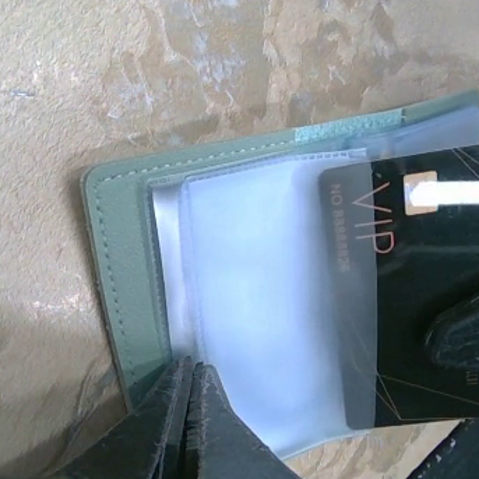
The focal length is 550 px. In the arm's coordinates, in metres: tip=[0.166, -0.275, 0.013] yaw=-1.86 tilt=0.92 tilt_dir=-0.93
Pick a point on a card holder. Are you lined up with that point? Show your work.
Card holder: at (130, 246)
Spot straight below the gripper: (178, 369)
Error right in the image ~ -0.018 m
Error up in the image ~ 0.035 m
Image right, in the arm's axes = (cos(yaw), sin(yaw)) = (cos(-1.86), sin(-1.86)) = (-0.285, -0.958)
Image up, in the arm's axes = (-sin(yaw), cos(yaw)) = (0.958, -0.285)
Move = error right * image right + error up * image up = -0.018 * (-0.285, -0.958) + 0.035 * (0.958, -0.285) = (0.039, 0.007) m
Target = tip + move = (0.166, -0.275) + (0.039, 0.007) = (0.205, -0.268) m
Distance to move = sqrt(0.039**2 + 0.007**2) = 0.040 m
Lined up (within 0.02 m)? 0.040 >= 0.02, so no
